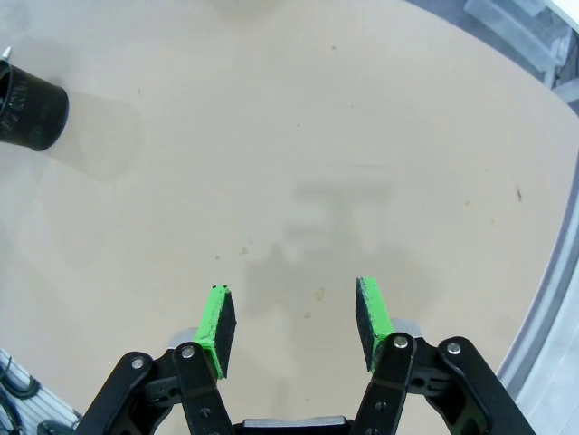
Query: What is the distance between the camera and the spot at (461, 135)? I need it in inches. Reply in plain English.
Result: The distance from the camera to the spot at (461, 135) is 10.1 inches.
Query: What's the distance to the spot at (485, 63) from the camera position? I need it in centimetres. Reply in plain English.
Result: The spot at (485, 63) has a depth from the camera of 25.2 centimetres.
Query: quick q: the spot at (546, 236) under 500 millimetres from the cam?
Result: Yes.
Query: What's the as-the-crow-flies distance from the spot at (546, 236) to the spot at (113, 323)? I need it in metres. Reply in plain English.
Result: In the real scene, the spot at (546, 236) and the spot at (113, 323) are separated by 0.420 metres, point to point.
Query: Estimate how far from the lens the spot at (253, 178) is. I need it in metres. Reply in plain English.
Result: In camera coordinates, the spot at (253, 178) has a depth of 0.278 metres.
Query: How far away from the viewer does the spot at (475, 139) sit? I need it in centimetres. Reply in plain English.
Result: From the lens, the spot at (475, 139) is about 25.6 centimetres away.
